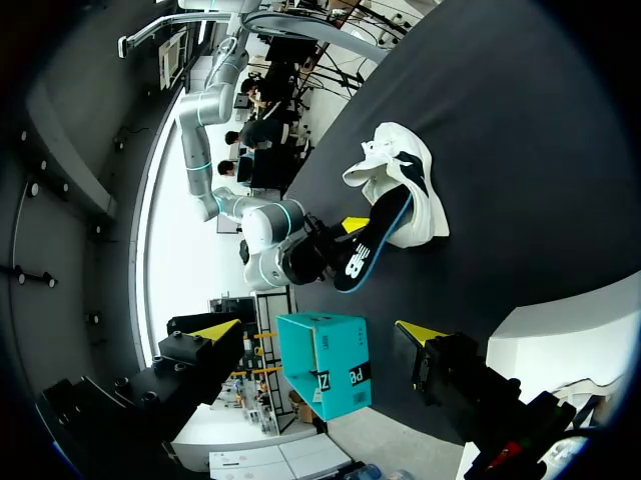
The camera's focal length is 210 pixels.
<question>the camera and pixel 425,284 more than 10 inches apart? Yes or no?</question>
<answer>yes</answer>
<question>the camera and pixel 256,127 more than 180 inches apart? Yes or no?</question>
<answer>no</answer>
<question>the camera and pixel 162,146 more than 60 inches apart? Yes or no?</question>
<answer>yes</answer>
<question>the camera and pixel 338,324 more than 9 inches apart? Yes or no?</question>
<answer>yes</answer>
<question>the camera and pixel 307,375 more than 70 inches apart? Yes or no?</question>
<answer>no</answer>
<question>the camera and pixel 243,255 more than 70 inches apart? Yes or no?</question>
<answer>yes</answer>
